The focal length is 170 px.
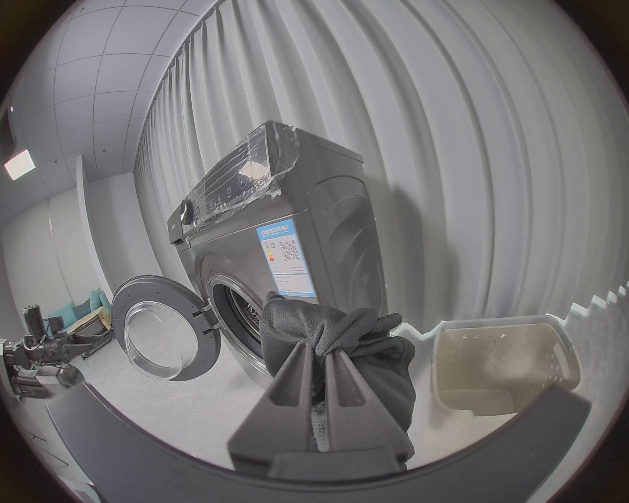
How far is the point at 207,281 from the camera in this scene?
0.47 metres

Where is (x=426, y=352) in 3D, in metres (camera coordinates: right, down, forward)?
(0.517, 0.473, 0.633)

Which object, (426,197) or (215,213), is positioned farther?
(426,197)

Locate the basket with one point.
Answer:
[504, 366]

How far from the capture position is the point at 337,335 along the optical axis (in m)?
0.08

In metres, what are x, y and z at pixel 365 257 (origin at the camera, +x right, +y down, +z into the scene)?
(0.121, 0.015, 0.399)

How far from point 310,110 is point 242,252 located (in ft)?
2.39

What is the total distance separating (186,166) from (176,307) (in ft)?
4.33

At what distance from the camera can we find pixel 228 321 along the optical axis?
1.750 ft

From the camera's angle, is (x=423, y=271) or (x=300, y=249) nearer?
(x=300, y=249)

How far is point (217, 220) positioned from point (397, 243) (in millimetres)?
699

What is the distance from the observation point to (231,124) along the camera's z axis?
2.675 ft

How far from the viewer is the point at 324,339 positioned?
78mm

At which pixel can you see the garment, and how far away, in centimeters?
[343, 344], 7.7 centimeters

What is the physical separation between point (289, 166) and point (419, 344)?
3.050 ft

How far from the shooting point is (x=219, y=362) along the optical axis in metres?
0.88

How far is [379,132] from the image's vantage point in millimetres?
573

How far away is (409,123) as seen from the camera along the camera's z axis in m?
0.47

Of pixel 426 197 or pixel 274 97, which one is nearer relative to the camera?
pixel 426 197
